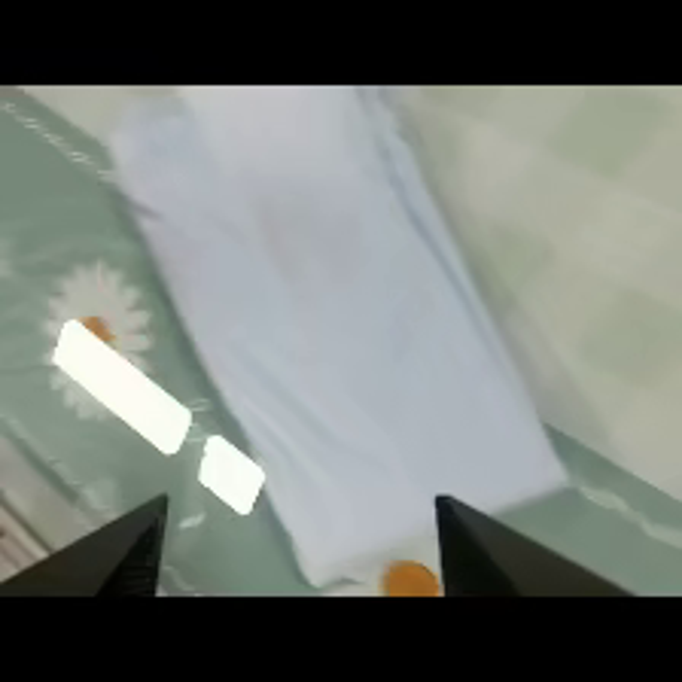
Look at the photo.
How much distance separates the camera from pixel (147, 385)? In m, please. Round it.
It's roughly 0.54 meters from the lens.
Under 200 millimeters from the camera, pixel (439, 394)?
No
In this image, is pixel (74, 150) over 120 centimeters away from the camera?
No
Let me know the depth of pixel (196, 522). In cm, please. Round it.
About 53 centimeters from the camera.
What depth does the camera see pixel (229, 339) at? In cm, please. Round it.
Pixel (229, 339) sits about 48 centimeters away.
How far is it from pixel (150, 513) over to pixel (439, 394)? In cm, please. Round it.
Straight line: 25 centimeters.
